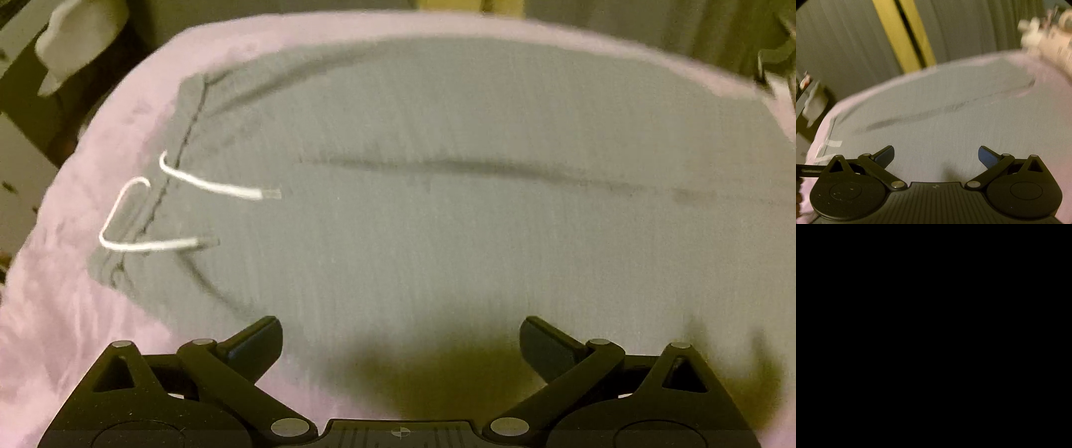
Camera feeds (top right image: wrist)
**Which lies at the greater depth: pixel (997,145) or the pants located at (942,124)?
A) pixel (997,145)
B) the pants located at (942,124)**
B

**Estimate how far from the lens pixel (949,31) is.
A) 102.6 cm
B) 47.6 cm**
A

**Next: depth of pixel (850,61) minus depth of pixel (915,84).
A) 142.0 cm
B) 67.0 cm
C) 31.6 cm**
B

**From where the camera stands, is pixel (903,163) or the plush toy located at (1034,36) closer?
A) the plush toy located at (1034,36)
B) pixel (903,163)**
B

